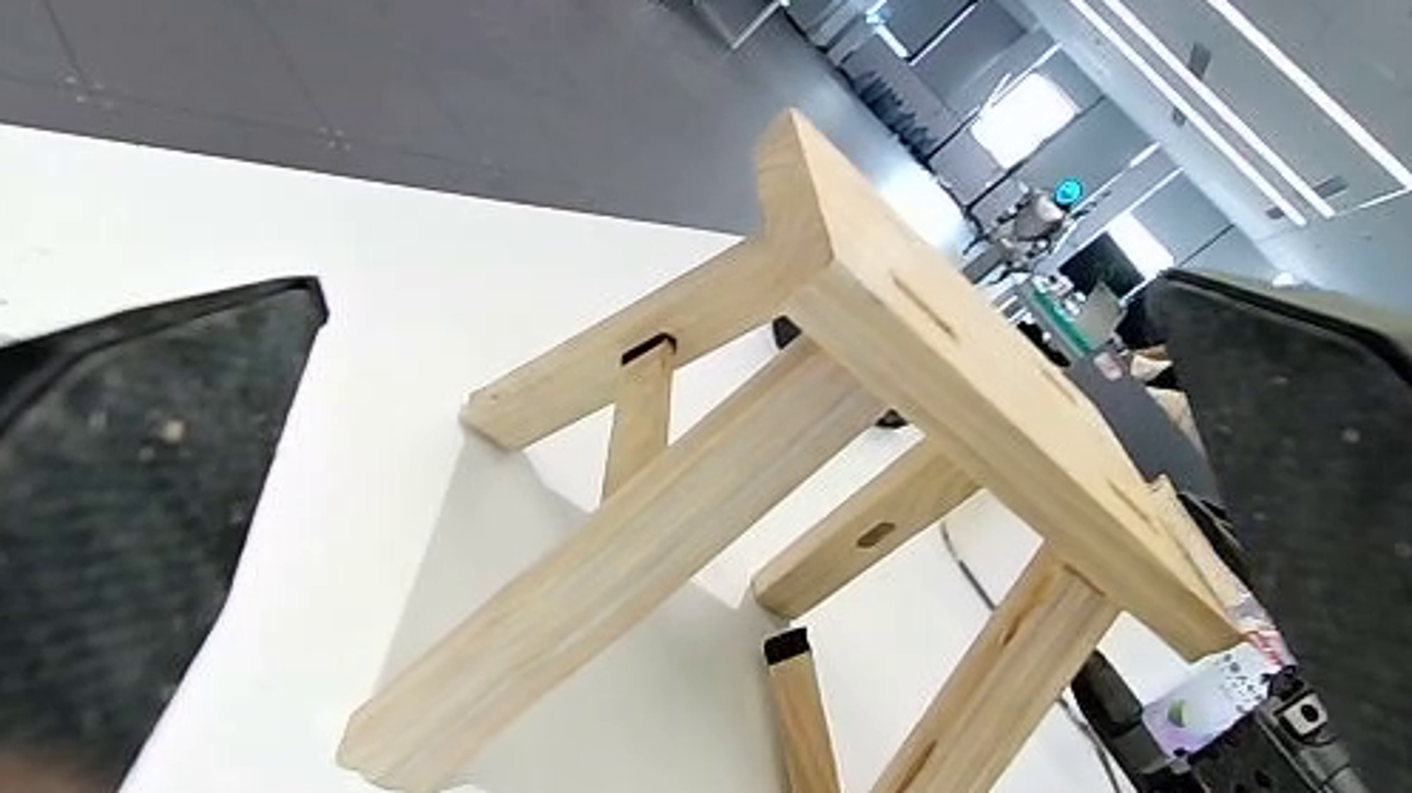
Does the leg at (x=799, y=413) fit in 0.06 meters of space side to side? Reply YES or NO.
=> YES
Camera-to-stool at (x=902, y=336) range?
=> 0.231 meters
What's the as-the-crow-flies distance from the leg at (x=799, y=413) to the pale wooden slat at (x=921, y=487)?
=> 0.212 meters
